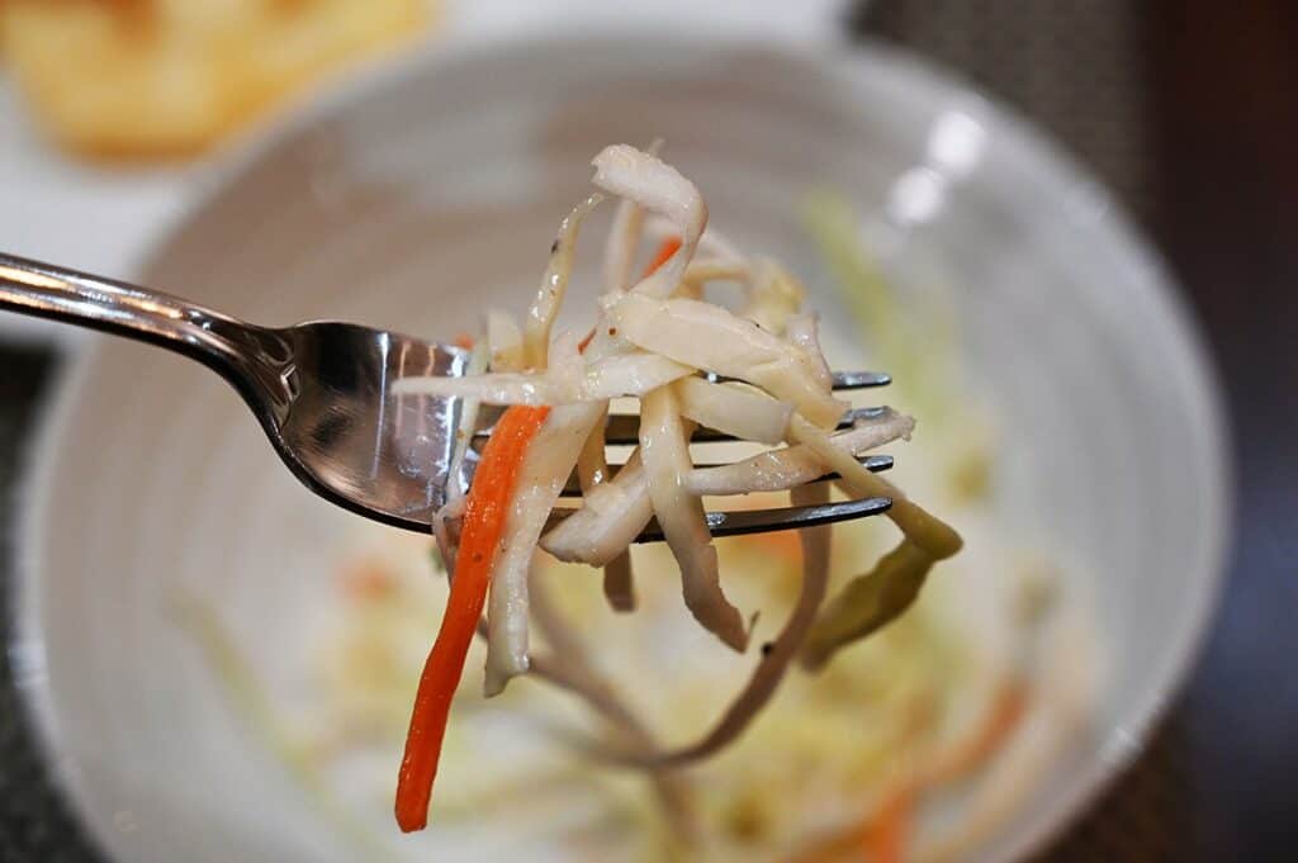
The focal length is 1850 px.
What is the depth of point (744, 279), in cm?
22.0
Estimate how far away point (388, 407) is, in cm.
21.1
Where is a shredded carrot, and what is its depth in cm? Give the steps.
Location: (463, 608)
Edges: (403, 830), (521, 407)
Apparent size = sqrt((521 - 403)**2 + (830 - 407)**2) = 439 px
Real size ~ 4.7 cm
Depth = focal length * real size / apparent size = 1850 * 4.7 / 439 = 19.8 cm
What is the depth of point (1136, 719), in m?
0.27
